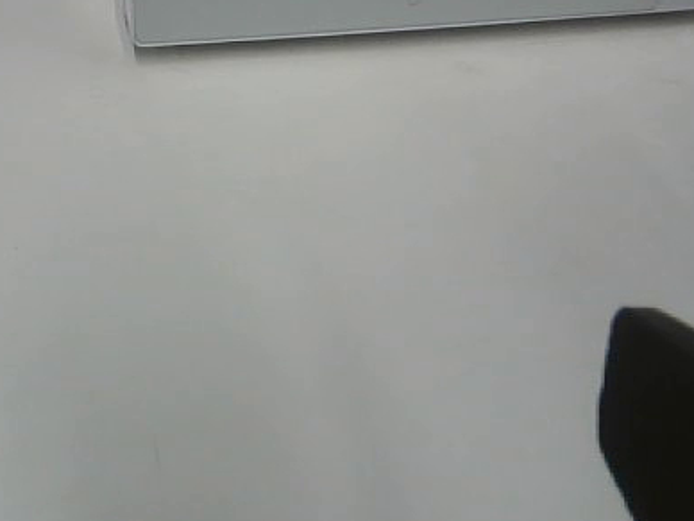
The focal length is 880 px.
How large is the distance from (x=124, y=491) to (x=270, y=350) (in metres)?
0.09

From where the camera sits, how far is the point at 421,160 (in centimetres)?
50.8

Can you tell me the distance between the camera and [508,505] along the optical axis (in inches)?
15.58

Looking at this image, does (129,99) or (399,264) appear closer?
(399,264)

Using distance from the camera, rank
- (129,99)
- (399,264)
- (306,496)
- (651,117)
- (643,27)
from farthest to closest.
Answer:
(643,27), (651,117), (129,99), (399,264), (306,496)

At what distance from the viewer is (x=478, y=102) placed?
543 mm

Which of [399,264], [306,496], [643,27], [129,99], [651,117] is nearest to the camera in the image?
[306,496]

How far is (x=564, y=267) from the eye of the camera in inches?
18.73

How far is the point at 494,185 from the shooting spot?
0.50 m

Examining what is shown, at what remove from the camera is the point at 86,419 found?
0.39 metres

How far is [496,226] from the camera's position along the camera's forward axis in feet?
1.59

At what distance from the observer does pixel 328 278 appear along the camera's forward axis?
17.75 inches

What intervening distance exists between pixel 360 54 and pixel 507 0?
9.9 centimetres

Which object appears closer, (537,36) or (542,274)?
(542,274)

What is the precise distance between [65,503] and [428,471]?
15.3cm

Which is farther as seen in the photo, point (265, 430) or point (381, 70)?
point (381, 70)

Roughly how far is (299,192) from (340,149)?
4.2cm

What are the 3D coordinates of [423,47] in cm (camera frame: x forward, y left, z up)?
(56.8, -4.9, 13.7)

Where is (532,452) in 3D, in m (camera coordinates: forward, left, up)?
(0.412, -0.080, -0.083)

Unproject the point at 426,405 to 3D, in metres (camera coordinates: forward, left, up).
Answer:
(0.418, -0.035, -0.065)

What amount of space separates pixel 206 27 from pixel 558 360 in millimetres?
271

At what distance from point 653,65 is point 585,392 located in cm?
25.6

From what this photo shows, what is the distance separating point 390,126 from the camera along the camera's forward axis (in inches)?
20.53
